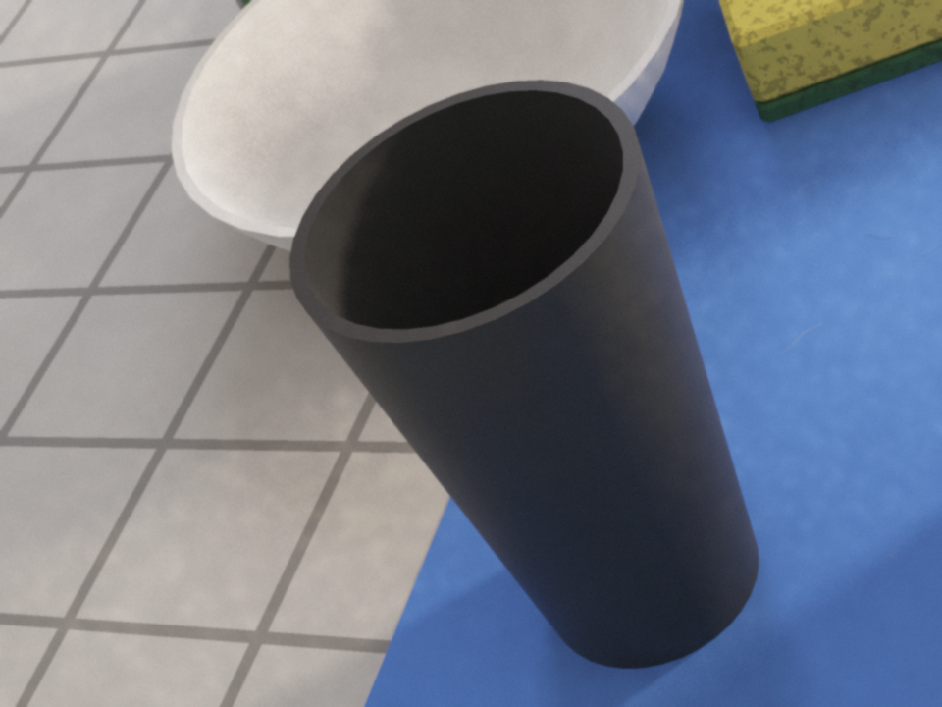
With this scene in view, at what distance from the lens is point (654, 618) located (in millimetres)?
393

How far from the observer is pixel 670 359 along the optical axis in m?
0.359

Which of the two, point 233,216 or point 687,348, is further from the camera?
point 233,216

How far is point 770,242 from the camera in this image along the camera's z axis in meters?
0.482

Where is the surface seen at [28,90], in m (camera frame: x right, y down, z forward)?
(-0.151, -0.090, 0.677)

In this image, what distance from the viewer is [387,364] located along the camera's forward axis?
340 millimetres

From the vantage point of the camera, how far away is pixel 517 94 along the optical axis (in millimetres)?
371

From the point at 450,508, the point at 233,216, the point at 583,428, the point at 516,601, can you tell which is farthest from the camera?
the point at 233,216

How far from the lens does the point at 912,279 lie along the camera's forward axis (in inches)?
17.90

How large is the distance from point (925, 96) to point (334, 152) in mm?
168

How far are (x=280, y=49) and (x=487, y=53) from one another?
6.0 centimetres

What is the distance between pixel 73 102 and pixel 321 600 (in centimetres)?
26.6

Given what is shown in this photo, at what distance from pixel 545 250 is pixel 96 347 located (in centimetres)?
20.4

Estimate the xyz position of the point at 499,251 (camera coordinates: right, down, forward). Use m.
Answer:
(0.006, -0.020, 0.395)

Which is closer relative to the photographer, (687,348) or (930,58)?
(687,348)

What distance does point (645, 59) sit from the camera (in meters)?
0.481

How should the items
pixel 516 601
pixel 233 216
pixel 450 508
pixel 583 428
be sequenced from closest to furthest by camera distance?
1. pixel 583 428
2. pixel 516 601
3. pixel 450 508
4. pixel 233 216

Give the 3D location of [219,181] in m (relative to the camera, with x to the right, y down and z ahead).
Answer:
(-0.068, -0.046, 0.535)

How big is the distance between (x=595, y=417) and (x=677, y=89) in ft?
0.683

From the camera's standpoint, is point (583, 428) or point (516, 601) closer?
point (583, 428)

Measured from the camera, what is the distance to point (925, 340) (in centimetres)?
44.0

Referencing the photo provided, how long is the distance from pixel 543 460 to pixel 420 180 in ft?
0.208

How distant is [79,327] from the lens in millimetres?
568
